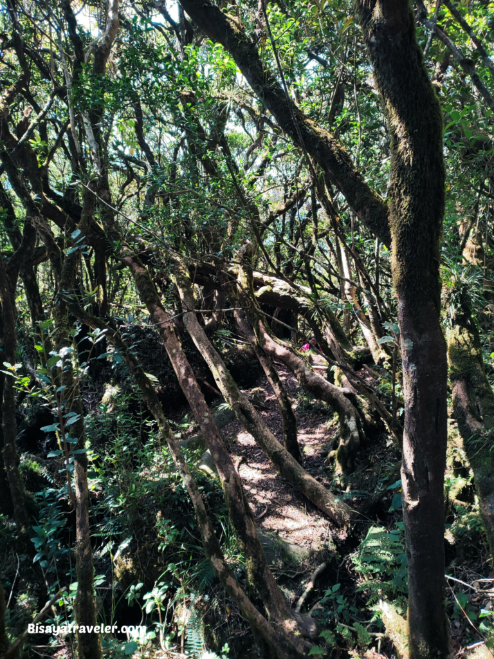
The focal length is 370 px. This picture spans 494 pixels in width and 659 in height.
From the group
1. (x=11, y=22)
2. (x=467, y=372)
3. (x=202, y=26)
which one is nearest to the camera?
(x=202, y=26)

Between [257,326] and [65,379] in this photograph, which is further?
[257,326]

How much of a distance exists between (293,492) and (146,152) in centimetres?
605

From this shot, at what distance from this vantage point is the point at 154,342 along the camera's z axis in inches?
294

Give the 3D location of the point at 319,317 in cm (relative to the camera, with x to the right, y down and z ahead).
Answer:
(119, -20, 604)

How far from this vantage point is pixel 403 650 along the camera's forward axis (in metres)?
2.40

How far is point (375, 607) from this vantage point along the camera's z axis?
2.72 m

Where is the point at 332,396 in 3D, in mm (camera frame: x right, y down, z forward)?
(1183, 926, 5043)

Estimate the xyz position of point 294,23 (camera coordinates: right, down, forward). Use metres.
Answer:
(0.52, -3.39, 4.06)

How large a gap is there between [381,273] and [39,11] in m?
6.83

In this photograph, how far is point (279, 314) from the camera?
8367mm

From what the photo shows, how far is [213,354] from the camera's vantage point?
4457mm

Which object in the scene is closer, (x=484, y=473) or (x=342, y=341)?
(x=484, y=473)

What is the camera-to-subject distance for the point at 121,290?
9281 mm

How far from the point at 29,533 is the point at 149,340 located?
153 inches

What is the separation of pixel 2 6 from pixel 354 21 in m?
6.15

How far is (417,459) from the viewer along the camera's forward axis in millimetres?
1776

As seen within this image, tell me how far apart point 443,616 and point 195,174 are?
4.40 meters

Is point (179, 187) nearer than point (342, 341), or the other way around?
point (179, 187)

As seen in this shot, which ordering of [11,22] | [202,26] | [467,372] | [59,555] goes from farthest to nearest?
[11,22] > [59,555] > [467,372] > [202,26]

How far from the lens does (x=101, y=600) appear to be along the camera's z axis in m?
3.81

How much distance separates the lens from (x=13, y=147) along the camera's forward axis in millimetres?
4750

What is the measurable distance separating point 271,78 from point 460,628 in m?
4.36
